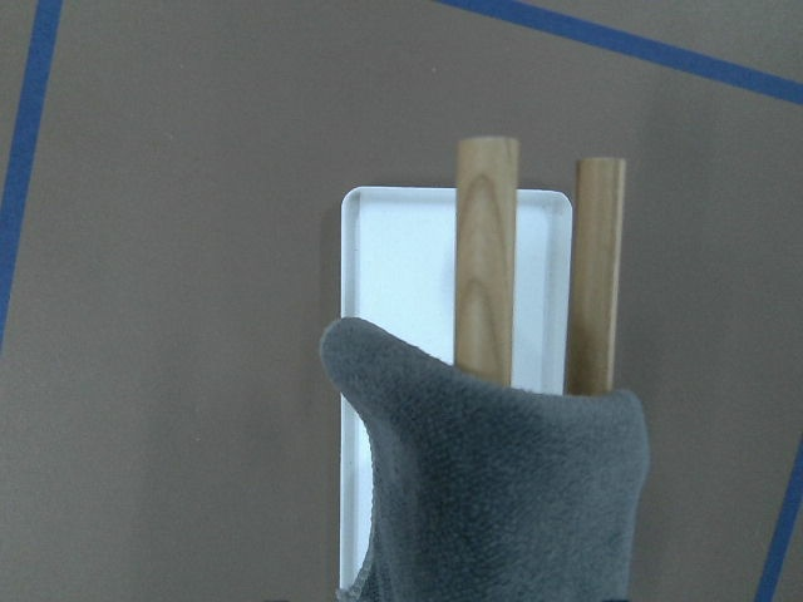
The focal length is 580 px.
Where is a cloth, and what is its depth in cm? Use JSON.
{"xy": [508, 488], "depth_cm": 12.5}
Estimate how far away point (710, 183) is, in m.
0.283
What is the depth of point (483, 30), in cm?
26.6
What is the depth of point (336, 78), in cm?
26.2
